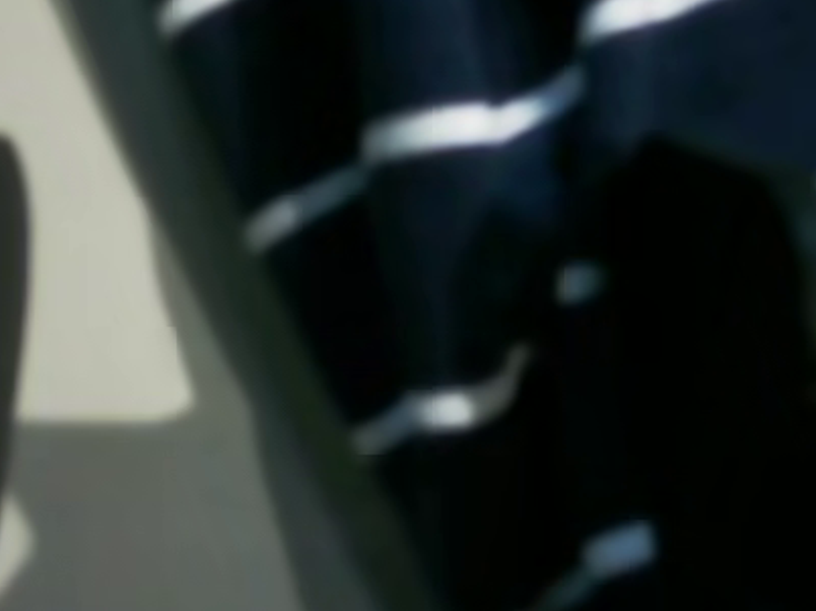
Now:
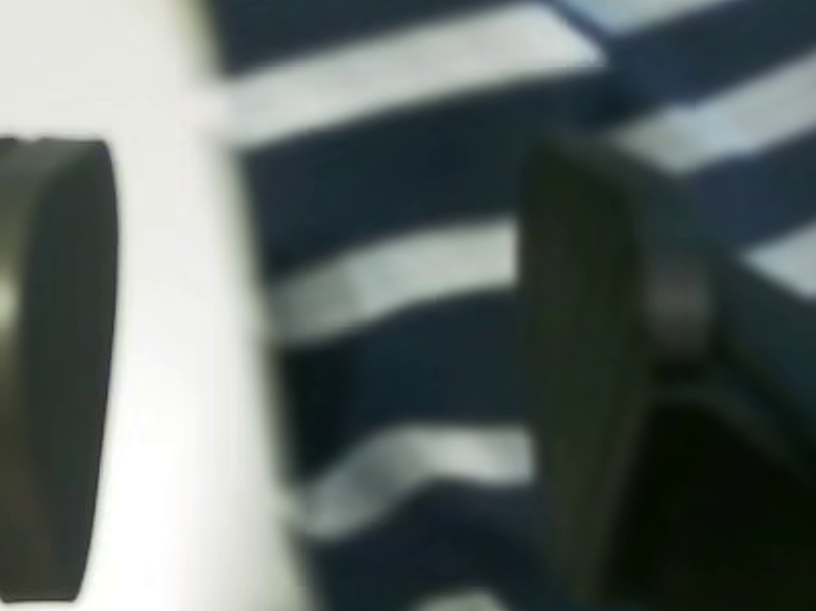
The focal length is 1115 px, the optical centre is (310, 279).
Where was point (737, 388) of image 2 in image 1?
on the gripper
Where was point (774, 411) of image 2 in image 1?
on the gripper
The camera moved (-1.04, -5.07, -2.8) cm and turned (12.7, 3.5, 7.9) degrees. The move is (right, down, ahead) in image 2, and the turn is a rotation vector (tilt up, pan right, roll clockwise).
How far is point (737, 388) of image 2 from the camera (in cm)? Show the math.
Match in image 1: it moves with the camera, so can't triangulate
Estimated depth: about 7.6 cm
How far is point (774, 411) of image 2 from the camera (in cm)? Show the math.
Match in image 1: it moves with the camera, so can't triangulate
Estimated depth: about 7.3 cm
